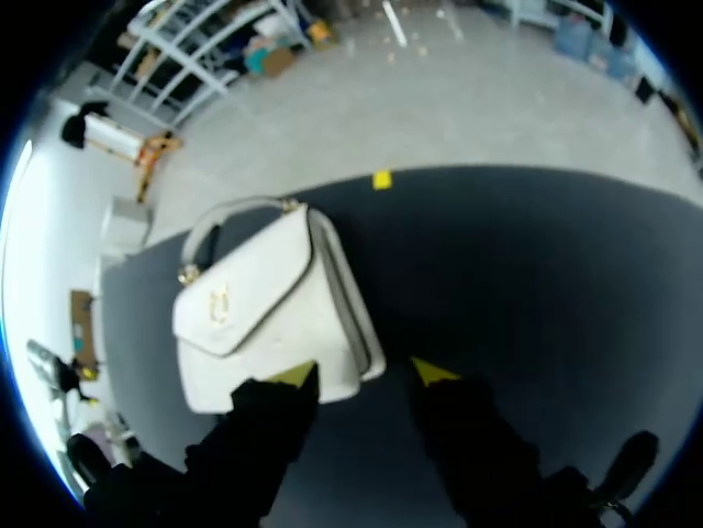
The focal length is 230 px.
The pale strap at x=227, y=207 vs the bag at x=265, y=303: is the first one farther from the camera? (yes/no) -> Yes.
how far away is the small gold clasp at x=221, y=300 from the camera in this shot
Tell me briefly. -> The small gold clasp at x=221, y=300 is at a depth of 16.2 centimetres.
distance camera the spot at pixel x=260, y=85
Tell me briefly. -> The camera is separated from the spot at pixel x=260, y=85 by 153.0 centimetres.
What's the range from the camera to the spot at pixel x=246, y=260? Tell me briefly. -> The distance from the camera to the spot at pixel x=246, y=260 is 15.9 centimetres.
